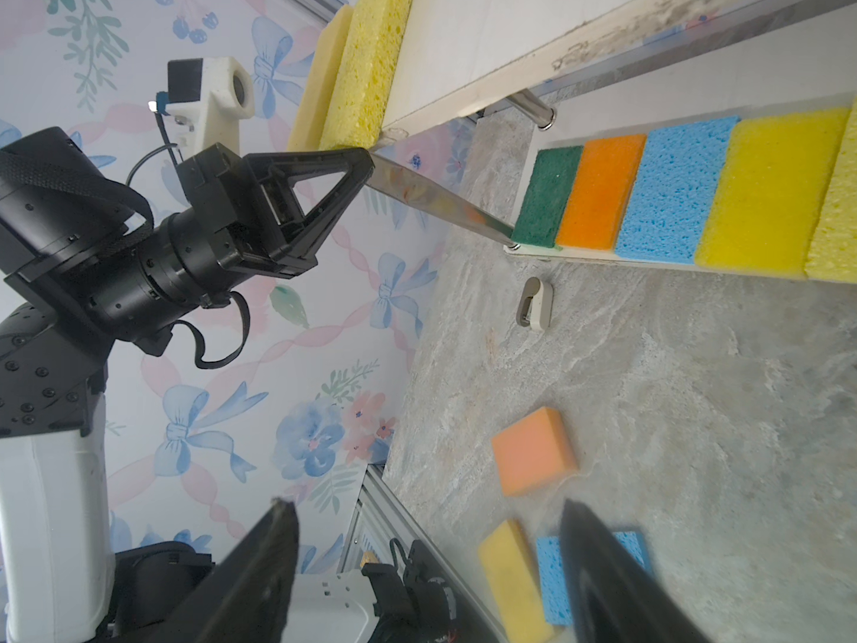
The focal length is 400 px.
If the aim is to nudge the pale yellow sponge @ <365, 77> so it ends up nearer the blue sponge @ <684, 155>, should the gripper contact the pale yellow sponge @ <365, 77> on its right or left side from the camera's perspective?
left
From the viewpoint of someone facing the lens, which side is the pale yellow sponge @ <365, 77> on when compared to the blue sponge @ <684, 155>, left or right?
right
